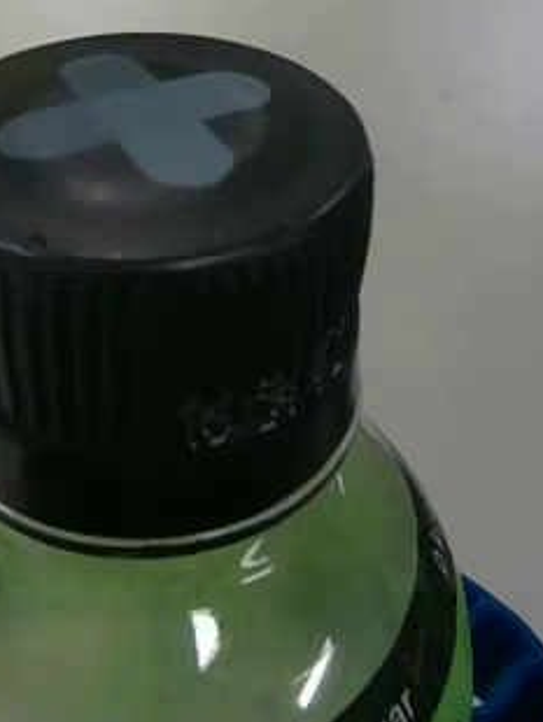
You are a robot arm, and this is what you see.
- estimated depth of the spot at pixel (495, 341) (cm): 35.4
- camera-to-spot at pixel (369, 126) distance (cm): 39.6
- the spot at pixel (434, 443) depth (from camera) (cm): 32.7
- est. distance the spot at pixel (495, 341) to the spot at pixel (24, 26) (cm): 24.0
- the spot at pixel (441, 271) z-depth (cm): 36.5
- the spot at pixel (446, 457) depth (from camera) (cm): 32.6
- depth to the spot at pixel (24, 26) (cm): 38.7
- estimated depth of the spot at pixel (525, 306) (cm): 36.5
